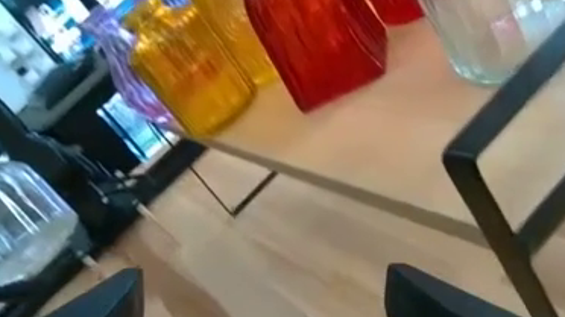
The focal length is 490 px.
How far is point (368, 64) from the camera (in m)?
0.26
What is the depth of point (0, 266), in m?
0.29
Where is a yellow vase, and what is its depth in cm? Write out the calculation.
Position in the image: (181, 59)
Edge pixels: (137, 7), (231, 120)
Size in pixels = √((231 - 137)² + (120 - 7)²) = 147 px
Real size ≈ 9.6 cm
Depth = focal length × real size / size in pixels = 490 × 9.6 / 147 = 32.0 cm
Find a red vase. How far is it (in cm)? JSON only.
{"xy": [319, 28], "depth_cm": 25.2}
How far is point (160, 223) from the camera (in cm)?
67.4
